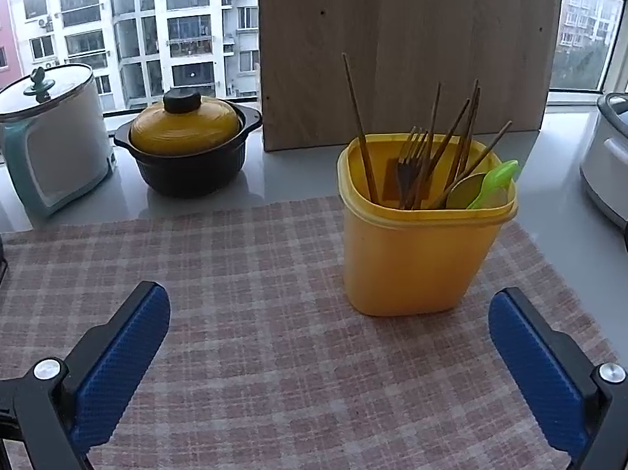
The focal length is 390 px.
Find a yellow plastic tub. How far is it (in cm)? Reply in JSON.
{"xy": [410, 262], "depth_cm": 29.9}
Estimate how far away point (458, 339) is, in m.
0.334
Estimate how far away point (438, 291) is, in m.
0.332
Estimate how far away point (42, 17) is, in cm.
49.4
